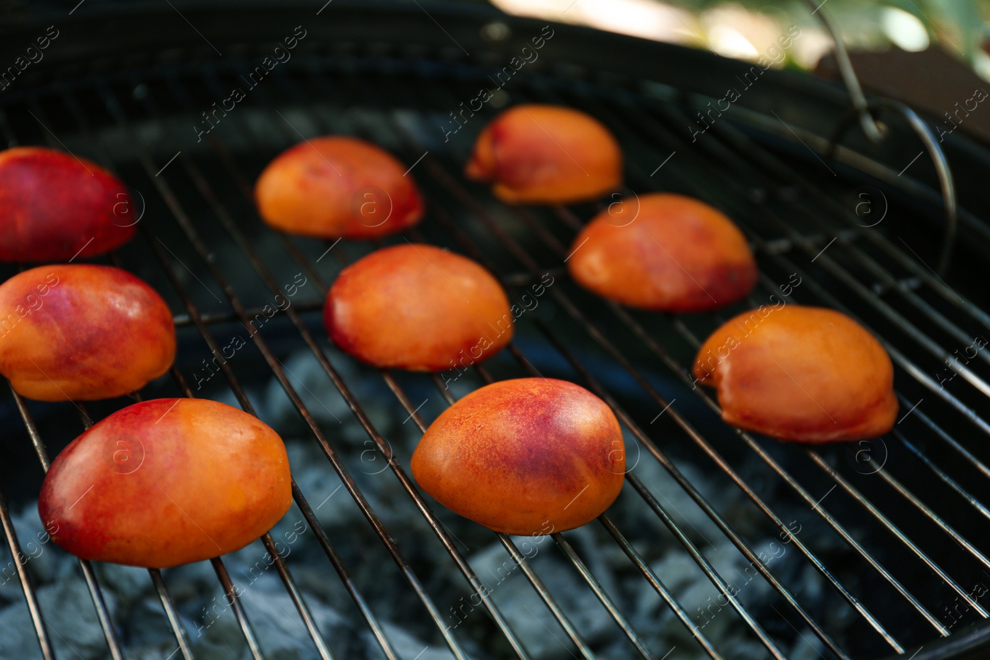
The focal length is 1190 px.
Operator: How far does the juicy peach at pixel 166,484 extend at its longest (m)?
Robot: 0.072
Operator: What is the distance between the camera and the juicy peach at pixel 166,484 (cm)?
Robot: 33.4
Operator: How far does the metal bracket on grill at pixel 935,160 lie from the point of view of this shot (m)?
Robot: 0.431
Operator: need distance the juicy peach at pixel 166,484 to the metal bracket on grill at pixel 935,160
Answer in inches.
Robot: 11.4
